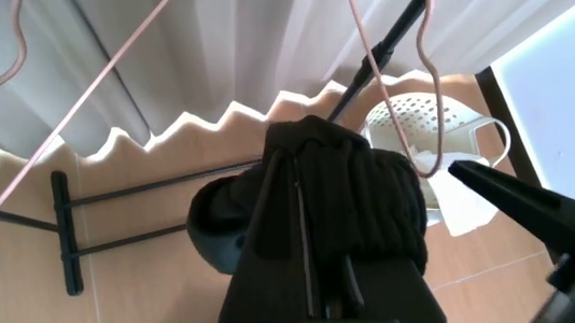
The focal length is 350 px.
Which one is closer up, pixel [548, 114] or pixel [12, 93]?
Closer: pixel [12, 93]
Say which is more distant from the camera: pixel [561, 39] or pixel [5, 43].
Farther: pixel [561, 39]
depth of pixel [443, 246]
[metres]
1.3 m.
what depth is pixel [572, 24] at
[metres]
1.2 m, roughly.
